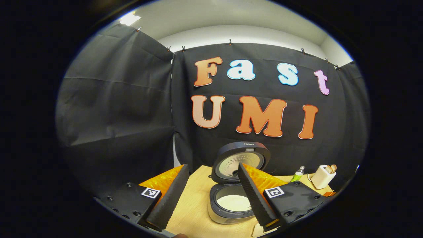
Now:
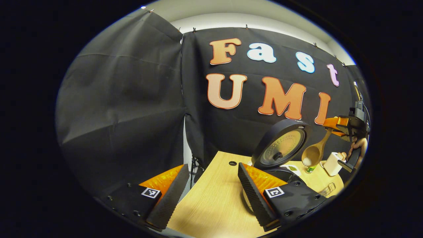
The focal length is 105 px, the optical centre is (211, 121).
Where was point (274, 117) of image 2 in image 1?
[252, 135]
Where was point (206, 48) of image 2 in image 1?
[192, 69]
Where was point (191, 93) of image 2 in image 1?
[179, 112]
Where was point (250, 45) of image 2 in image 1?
[231, 63]
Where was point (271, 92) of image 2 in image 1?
[248, 111]
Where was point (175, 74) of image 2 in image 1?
[165, 95]
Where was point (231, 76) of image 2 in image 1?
[211, 98]
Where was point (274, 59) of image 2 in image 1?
[253, 76]
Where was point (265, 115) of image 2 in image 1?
[243, 133]
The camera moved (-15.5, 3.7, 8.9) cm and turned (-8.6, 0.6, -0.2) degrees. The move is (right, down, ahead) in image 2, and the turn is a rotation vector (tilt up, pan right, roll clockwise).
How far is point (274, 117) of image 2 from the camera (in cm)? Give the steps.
Same point in image 1: (252, 135)
Lens distortion: too large to triangulate
Depth ~ 67.5 cm
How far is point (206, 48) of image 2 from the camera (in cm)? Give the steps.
Same point in image 1: (192, 69)
Lens distortion: too large to triangulate
Depth ~ 75.5 cm
